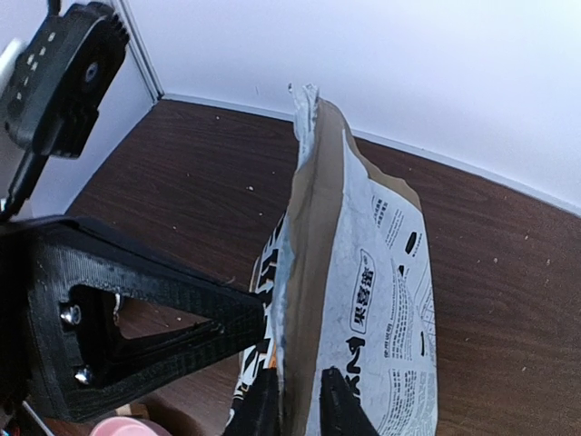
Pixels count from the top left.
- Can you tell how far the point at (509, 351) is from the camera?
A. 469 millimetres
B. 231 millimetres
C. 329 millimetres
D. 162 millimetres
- C.
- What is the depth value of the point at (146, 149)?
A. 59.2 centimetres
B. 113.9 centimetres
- A.
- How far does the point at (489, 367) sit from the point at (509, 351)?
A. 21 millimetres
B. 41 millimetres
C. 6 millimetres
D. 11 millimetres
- B.
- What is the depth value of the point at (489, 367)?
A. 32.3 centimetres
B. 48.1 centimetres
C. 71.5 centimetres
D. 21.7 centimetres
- A.
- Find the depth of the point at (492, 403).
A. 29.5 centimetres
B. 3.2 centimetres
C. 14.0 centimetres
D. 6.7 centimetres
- A.
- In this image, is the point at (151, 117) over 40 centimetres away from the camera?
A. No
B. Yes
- B.
